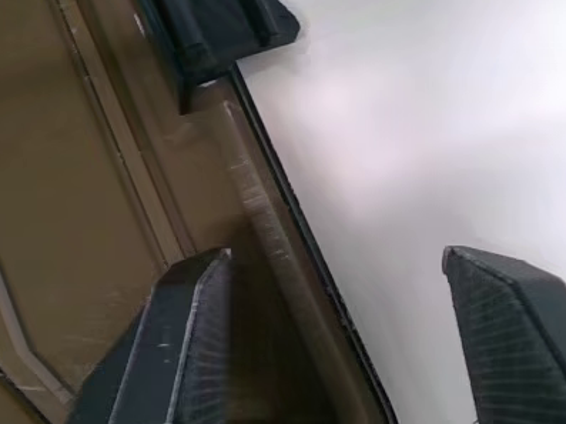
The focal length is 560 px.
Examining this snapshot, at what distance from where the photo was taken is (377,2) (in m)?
0.14

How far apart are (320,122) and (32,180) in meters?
0.06

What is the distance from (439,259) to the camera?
11.7 centimetres

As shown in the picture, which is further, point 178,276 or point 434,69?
point 434,69

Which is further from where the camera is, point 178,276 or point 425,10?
point 425,10

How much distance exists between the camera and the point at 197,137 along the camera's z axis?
114mm

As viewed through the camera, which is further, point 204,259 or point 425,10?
point 425,10

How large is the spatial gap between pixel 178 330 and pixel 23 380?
0.05 metres

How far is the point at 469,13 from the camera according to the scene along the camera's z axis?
14.0 centimetres

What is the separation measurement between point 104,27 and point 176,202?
4.0cm

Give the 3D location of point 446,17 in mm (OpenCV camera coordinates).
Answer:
(39, -46, 138)

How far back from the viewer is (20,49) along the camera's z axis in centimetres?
11.3

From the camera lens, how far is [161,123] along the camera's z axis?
0.11 metres

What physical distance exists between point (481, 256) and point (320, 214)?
1.27 inches

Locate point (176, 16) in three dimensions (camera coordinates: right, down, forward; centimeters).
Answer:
(-2.1, -3.9, 11.2)

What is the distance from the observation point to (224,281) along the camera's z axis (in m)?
0.10

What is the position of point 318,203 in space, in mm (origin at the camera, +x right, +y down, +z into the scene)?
(7, -2, 115)

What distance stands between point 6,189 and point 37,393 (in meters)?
0.04

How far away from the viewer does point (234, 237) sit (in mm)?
110

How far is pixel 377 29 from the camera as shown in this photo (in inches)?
5.24

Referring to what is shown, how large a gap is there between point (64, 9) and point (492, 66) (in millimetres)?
97
